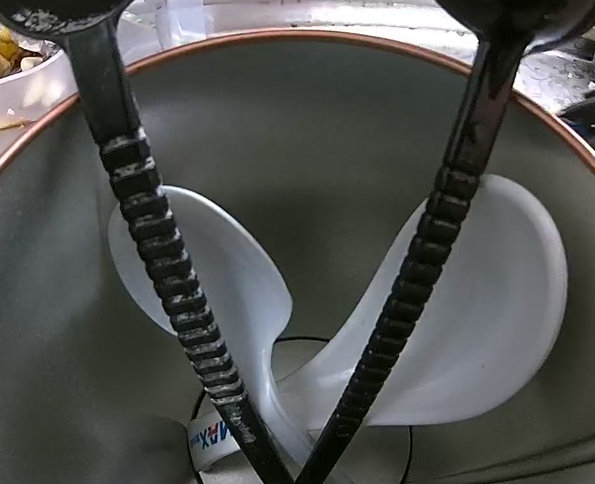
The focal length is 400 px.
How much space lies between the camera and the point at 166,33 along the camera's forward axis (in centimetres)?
27.4

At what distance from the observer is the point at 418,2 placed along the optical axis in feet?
1.100

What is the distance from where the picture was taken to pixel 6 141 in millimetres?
281

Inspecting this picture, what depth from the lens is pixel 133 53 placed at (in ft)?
0.934

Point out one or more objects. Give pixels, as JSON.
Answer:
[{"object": "cup", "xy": [26, 374]}]

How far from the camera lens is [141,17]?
0.257 meters

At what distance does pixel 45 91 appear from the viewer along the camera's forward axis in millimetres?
271

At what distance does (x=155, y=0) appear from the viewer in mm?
244

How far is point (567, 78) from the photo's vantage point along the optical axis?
32.6 cm
